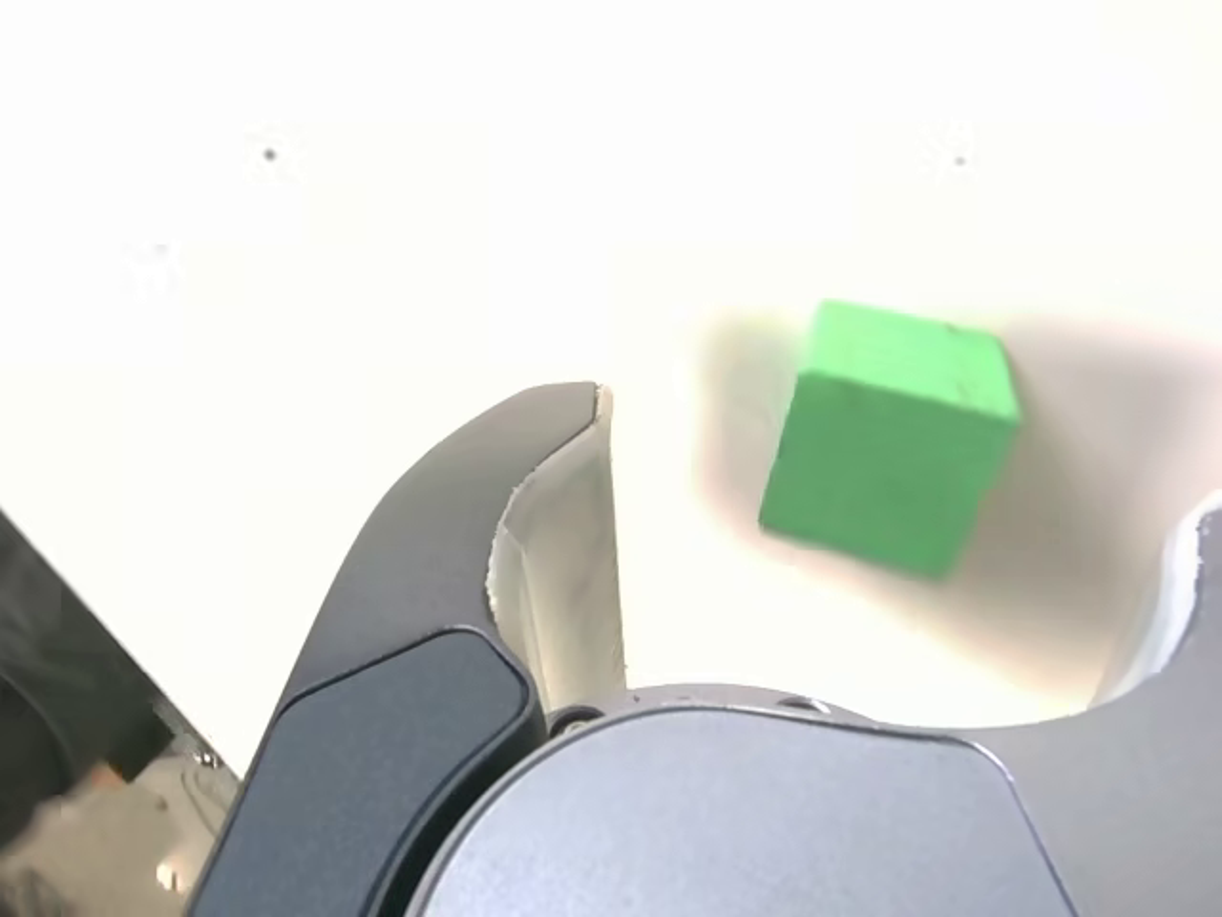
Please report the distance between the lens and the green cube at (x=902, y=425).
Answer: 14.0 cm
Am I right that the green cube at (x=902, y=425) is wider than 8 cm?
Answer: no
